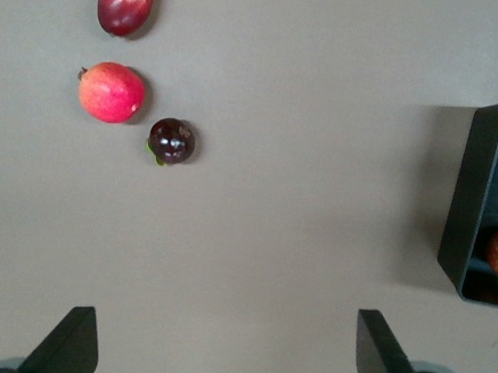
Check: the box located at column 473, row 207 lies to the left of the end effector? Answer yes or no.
No
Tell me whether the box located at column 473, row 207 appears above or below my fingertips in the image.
Above
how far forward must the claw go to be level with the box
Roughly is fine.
0.36m
